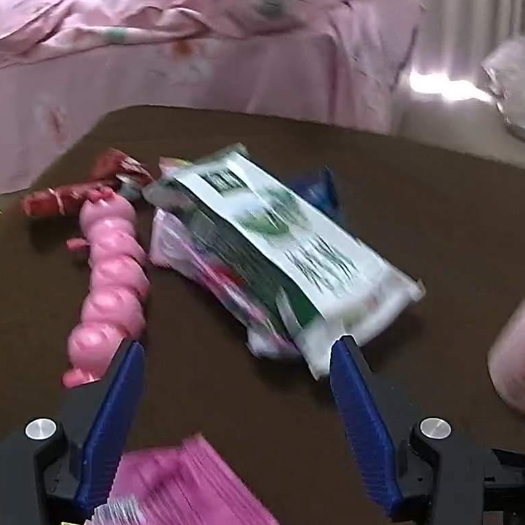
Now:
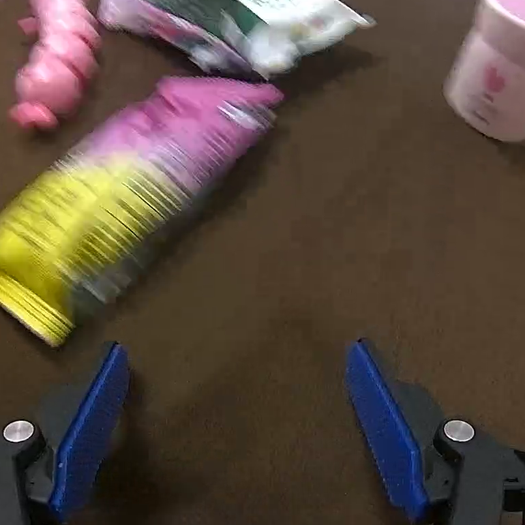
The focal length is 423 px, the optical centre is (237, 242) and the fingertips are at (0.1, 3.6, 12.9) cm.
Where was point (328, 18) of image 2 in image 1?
[382, 294]
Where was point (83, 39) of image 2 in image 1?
[133, 290]
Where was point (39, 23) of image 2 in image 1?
[89, 255]
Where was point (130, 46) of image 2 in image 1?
[180, 293]
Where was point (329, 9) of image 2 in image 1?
[383, 281]
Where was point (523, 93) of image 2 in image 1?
out of view
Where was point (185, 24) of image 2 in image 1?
[239, 295]
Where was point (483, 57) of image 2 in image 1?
out of view
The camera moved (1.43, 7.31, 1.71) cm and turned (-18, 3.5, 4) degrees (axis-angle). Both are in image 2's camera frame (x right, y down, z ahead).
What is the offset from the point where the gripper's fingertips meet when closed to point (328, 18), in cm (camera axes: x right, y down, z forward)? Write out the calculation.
Match in image 1: (382, 294)
Lens distortion: too large to triangulate
Estimated depth ≈ 19.4 cm
Right of the camera ≈ 4.7 cm
Down from the camera ≈ -11.7 cm
Offset = (right, down, depth) - fingertips = (4.7, -11.7, 19.4) - (0.1, 3.6, 12.9) = (4.6, -15.3, 6.5) cm
Between the fingers? no
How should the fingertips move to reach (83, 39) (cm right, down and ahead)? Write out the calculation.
Match in image 1: (133, 290)
Lens distortion: too large to triangulate
Estimated depth ≈ 20.3 cm
Right of the camera ≈ -8.5 cm
Down from the camera ≈ -11.2 cm
Offset = (right, down, depth) - fingertips = (-8.5, -11.2, 20.3) - (0.1, 3.6, 12.9) = (-8.6, -14.8, 7.4) cm
Between the fingers? no
